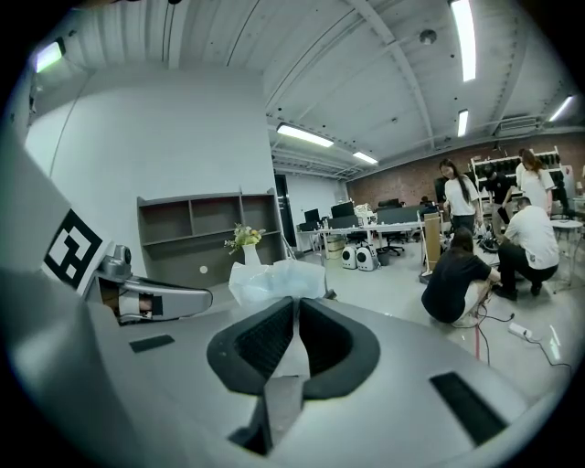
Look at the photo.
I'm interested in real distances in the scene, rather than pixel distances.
Question: Give an estimate of the distance between pixel <388, 300> and pixel <381, 196>. Round it.
Answer: 4.4 meters

Question: What's the camera depth reading for pixel <415, 248>? Round it.
Answer: 2.7 meters

Question: How far is pixel <388, 300> from me, looking through this camera? Round it.
Answer: 1.3 meters

Question: In the actual world, pixel <335, 154> is how far from pixel <401, 306>? Round it.
Answer: 4.0 meters

